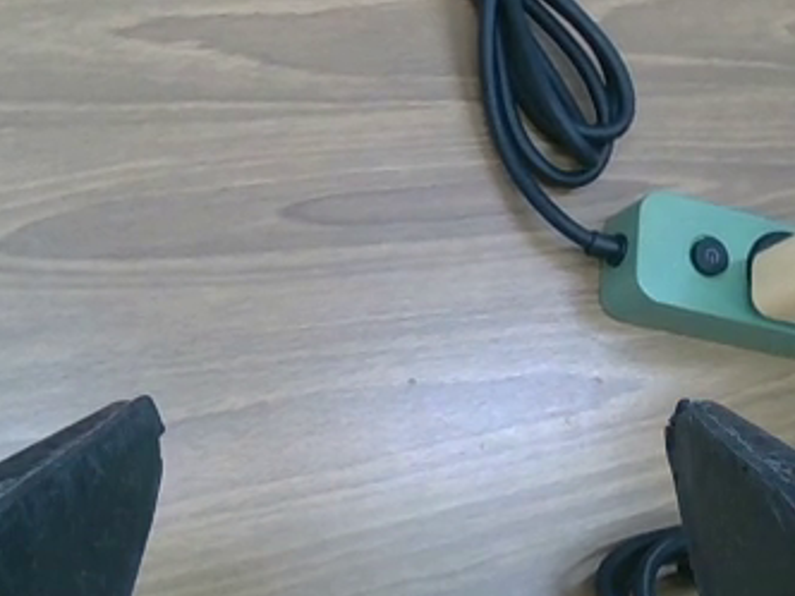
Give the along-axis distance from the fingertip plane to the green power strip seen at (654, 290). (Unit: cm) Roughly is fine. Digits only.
14
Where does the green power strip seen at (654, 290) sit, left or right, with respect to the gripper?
right
